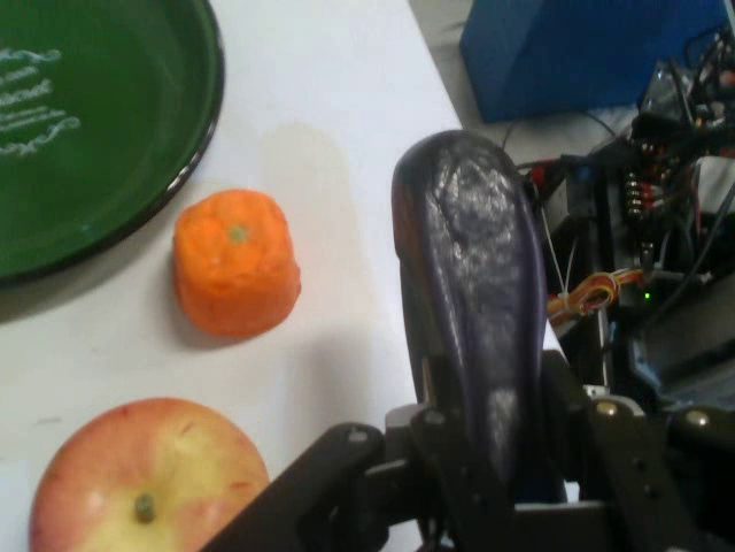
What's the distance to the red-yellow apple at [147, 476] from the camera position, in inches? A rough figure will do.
It's about 9 in away.
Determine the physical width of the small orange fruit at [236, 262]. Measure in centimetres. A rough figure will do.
The small orange fruit at [236, 262]: about 5 cm.
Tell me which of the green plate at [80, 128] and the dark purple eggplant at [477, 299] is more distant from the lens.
I think the green plate.
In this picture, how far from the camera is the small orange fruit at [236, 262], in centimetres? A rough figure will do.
Around 29 cm.
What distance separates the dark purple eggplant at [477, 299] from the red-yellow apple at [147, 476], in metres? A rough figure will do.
Approximately 0.13 m.
